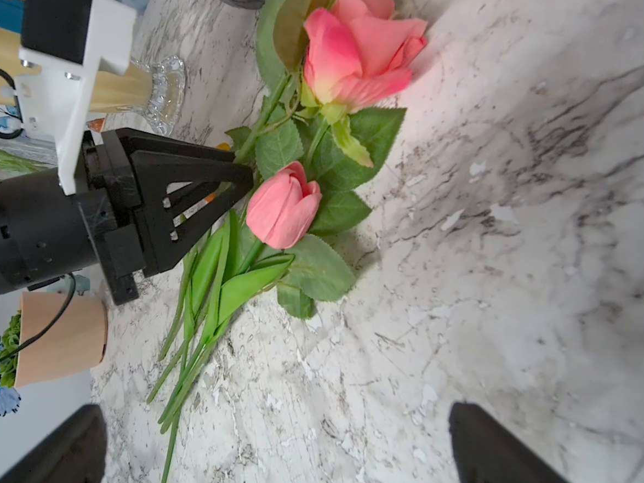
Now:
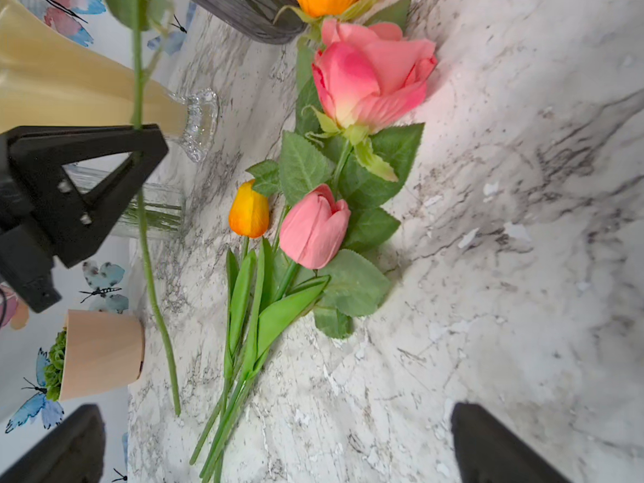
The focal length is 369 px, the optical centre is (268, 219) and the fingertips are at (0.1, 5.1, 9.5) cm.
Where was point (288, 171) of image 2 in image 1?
[262, 142]
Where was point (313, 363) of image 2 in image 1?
[286, 348]
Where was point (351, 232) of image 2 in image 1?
[320, 214]
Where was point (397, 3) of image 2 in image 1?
out of view
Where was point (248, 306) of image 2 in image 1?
[210, 281]
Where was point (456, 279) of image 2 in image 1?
[438, 263]
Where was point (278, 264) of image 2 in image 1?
[243, 237]
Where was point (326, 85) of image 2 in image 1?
[308, 53]
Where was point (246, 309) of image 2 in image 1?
[208, 284]
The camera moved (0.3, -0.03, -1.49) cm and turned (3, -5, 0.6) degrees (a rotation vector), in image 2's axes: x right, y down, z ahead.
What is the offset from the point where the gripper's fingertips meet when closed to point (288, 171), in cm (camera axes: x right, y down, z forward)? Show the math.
Same point in image 1: (262, 142)
Lens distortion: small
Corrected for the turn = (262, 142) rotated by (-3, 5, -0.6) degrees = (293, 162)
Disparity in y = 162 - 171 = -9 px, too small to triangulate
Estimated depth ≈ 24.1 cm
Right of the camera ≈ 1.3 cm
Down from the camera ≈ -2.9 cm
From the fingertips = (right, down, depth) - fingertips = (1.3, -2.9, 24.1) - (0.1, 5.1, 9.5) = (1.2, -8.0, 14.6) cm
Between the fingers? no
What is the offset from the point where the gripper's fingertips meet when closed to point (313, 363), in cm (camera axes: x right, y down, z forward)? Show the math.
Same point in image 1: (286, 348)
Lens distortion: small
Corrected for the turn = (286, 348) rotated by (-3, 5, -0.6) degrees = (321, 371)
Disparity in x = 321 - 313 = 8 px, too small to triangulate
Estimated depth ≈ 25.5 cm
Right of the camera ≈ 3.1 cm
Down from the camera ≈ 9.3 cm
From the fingertips = (right, down, depth) - fingertips = (3.1, 9.3, 25.5) - (0.1, 5.1, 9.5) = (3.0, 4.2, 16.0) cm
Between the fingers? no
